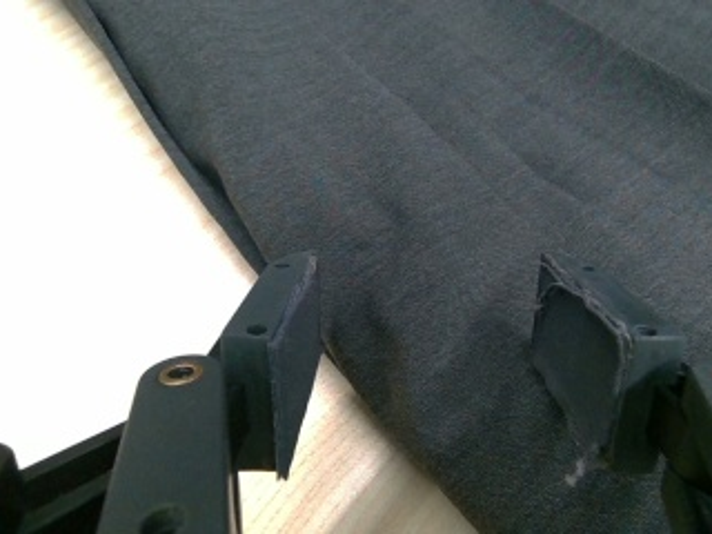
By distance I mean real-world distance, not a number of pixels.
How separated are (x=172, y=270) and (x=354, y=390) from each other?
0.064 m

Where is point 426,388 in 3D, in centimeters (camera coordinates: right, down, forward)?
(1.5, 2.7, 10.5)

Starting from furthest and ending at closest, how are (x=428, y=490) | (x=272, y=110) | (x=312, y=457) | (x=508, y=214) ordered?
(x=272, y=110) → (x=508, y=214) → (x=312, y=457) → (x=428, y=490)

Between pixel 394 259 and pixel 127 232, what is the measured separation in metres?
0.079

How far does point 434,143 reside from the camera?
0.516 ft

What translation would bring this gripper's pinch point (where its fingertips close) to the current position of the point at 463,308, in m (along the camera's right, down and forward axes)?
(0.009, 0.003, 0.004)

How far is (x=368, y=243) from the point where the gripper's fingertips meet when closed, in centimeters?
2.7

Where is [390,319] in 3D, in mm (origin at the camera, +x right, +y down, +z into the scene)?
(9, 13, 118)

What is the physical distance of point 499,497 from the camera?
0.303 feet

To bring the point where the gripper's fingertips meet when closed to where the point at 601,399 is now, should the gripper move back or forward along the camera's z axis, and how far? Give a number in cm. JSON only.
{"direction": "back", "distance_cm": 3.8}

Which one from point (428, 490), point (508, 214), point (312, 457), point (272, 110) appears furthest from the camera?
point (272, 110)

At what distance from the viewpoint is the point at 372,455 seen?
104 millimetres

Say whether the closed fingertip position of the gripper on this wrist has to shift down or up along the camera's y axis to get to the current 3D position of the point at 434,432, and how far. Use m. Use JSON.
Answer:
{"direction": "down", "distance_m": 0.027}

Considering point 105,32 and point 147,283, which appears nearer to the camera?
point 147,283

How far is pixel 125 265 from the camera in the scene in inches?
5.53

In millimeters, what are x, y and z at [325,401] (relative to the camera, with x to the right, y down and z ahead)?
(-7, 30, 110)

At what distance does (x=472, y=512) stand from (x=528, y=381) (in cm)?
2.9

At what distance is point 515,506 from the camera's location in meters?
0.091

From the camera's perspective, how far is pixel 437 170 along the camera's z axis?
0.481 feet

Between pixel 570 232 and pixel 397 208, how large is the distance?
0.052m

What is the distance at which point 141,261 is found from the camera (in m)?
0.141

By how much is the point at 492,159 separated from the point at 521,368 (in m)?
0.080

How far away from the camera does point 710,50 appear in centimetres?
17.3

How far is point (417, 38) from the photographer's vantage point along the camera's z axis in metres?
0.185

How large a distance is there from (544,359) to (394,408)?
3.4 cm

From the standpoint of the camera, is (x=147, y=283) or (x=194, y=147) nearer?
(x=147, y=283)

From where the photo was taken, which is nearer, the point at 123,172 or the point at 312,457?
the point at 312,457
